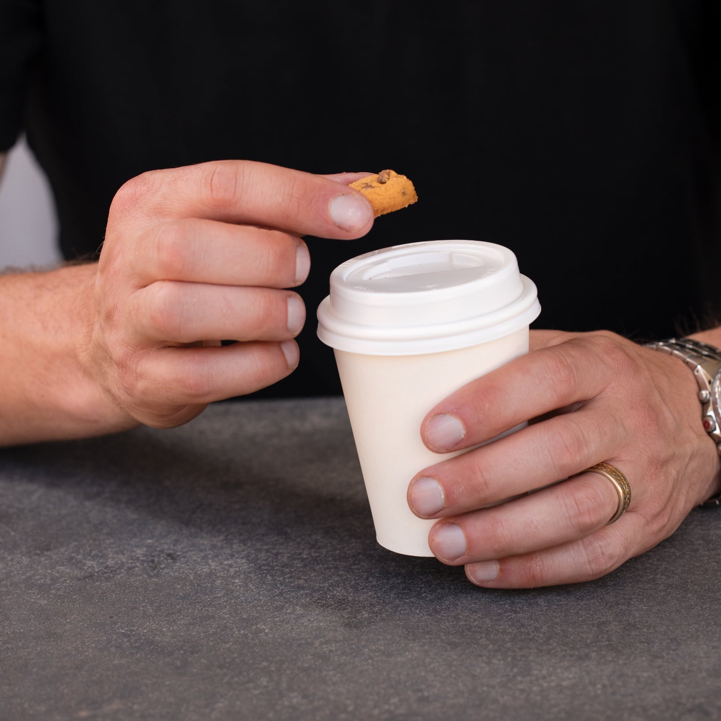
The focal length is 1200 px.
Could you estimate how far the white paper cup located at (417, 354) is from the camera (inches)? 17.0
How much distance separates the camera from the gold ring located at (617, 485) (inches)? 18.1
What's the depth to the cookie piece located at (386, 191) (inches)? 18.7
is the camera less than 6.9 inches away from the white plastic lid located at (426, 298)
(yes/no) No.
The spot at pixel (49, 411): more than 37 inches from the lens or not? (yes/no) No.
